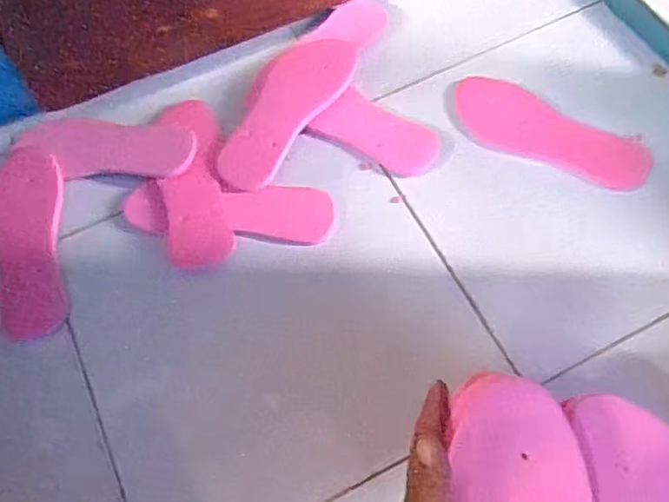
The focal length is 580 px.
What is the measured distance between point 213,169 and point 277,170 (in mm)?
76

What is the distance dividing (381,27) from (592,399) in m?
0.539

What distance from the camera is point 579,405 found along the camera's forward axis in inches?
16.90

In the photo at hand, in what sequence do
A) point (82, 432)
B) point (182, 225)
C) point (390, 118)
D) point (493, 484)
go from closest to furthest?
point (493, 484)
point (82, 432)
point (182, 225)
point (390, 118)

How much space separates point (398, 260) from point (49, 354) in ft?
1.269

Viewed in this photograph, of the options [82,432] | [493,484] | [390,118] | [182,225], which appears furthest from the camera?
[390,118]

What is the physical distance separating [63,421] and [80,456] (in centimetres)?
3.9

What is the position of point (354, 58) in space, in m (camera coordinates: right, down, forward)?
(0.025, -0.247, 0.750)

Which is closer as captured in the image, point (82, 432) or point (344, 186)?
point (82, 432)

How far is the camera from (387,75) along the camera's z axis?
29.55 inches

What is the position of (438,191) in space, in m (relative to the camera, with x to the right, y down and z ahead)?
(0.122, -0.070, 0.687)

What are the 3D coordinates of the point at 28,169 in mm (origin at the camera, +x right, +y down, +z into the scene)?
(-368, -98, 703)

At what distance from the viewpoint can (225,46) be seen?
79.9cm

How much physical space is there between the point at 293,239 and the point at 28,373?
1.021 ft

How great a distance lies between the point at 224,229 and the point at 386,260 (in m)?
0.188

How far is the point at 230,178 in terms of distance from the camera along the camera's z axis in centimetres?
69.2

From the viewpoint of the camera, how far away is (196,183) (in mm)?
688

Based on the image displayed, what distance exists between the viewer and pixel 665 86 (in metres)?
0.751

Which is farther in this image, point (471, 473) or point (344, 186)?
point (344, 186)

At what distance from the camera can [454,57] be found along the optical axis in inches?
30.24

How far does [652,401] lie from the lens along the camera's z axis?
573 mm

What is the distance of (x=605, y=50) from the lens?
779 millimetres
